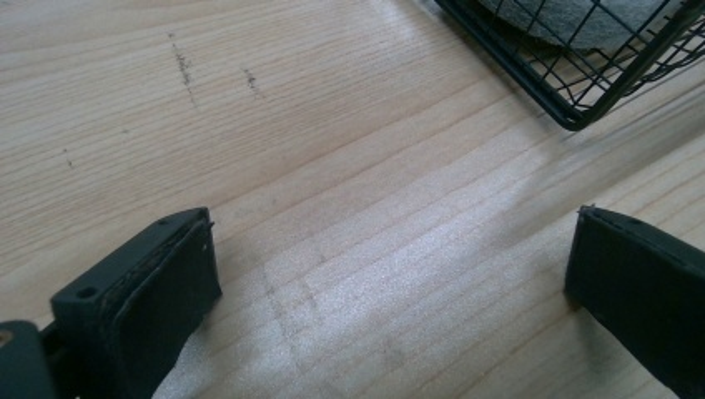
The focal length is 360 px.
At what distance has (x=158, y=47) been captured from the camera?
13.8 cm

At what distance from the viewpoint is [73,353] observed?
2.06 inches

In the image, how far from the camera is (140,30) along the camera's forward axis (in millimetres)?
142

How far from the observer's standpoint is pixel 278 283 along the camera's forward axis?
97 millimetres

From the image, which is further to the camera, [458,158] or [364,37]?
[364,37]

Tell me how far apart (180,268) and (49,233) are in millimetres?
65

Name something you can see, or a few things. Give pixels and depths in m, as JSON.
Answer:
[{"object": "basket", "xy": [574, 92], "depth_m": 0.127}]

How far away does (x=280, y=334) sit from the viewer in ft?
0.300

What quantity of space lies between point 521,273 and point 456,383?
0.111ft

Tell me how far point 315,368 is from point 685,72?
0.162 m

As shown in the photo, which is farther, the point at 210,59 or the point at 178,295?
the point at 210,59

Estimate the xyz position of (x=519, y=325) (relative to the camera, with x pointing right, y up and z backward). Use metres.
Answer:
(0.043, -0.032, -0.092)

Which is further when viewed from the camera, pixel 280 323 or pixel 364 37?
pixel 364 37

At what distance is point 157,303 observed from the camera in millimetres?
63

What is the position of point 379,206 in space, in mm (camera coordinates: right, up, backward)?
(8, -2, -108)

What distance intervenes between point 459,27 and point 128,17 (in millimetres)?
134

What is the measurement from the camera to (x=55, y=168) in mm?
113

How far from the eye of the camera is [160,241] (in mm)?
66
